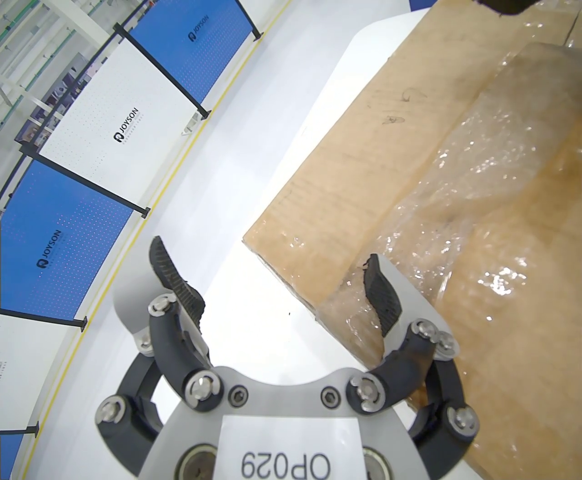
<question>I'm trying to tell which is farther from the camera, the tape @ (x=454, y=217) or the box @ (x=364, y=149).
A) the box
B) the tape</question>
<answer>A) the box</answer>
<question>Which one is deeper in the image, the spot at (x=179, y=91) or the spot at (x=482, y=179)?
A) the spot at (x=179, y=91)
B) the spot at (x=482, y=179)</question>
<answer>A) the spot at (x=179, y=91)</answer>
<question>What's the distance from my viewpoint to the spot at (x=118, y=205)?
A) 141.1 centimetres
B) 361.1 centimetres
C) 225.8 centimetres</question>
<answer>C) 225.8 centimetres</answer>
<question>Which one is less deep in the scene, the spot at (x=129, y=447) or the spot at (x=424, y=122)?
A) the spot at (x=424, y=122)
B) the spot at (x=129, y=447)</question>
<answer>B) the spot at (x=129, y=447)</answer>
